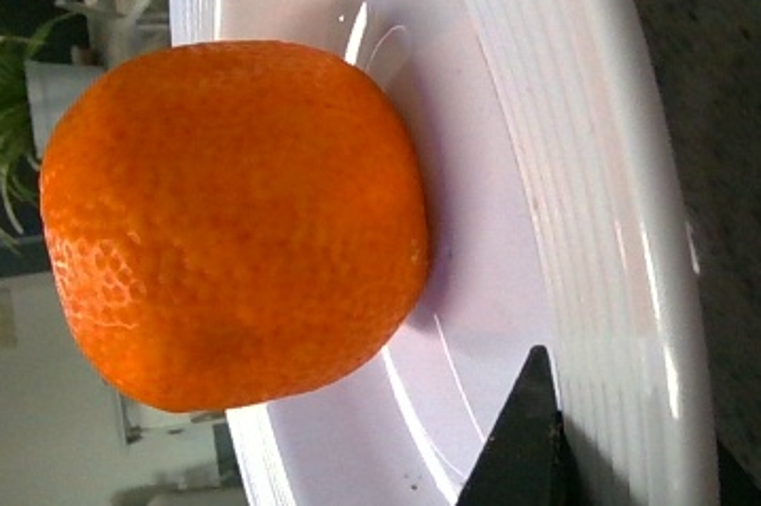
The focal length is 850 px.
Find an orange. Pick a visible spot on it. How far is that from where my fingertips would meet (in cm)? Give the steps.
Where the fingertips would meet: pixel (563, 371), depth ≈ 10.0 cm
Orange: pixel (234, 202), depth ≈ 13.2 cm
Ahead = object depth − fingertip depth = 13.2 − 10.0 = 3.2 cm
Right of the fingertips ≈ -4.9 cm
Down from the fingertips ≈ -1.9 cm
Distance = √(ahead² + right² + down²) = √(3.2² + (-4.9)² + (-1.9)²) = 6.2 cm
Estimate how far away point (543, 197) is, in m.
0.077
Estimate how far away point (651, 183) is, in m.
0.063
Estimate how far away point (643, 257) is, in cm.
6.4
